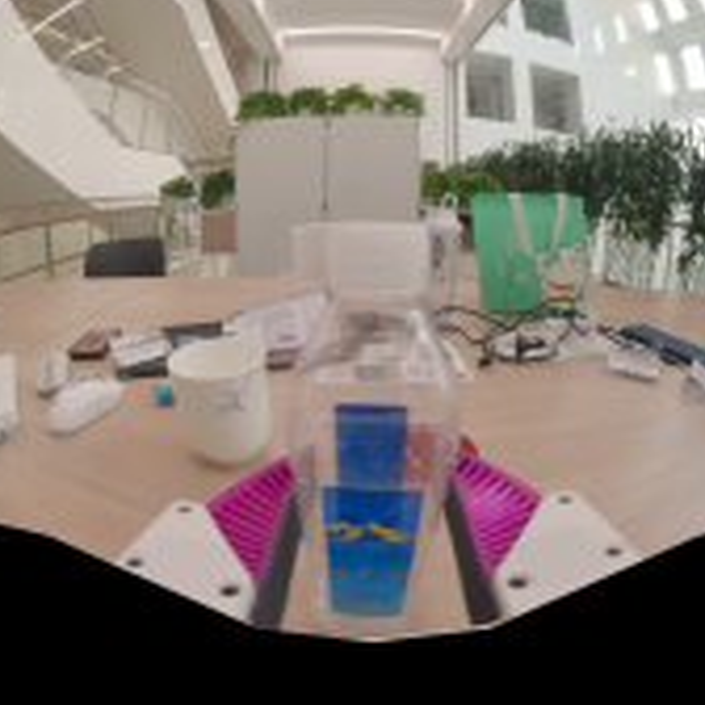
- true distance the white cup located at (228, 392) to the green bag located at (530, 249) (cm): 64.3
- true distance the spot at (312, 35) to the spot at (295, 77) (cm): 111.5
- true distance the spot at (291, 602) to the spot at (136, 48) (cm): 612.2
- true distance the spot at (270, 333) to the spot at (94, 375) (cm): 29.6
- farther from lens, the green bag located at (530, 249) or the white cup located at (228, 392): green bag
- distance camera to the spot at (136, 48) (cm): 305.6
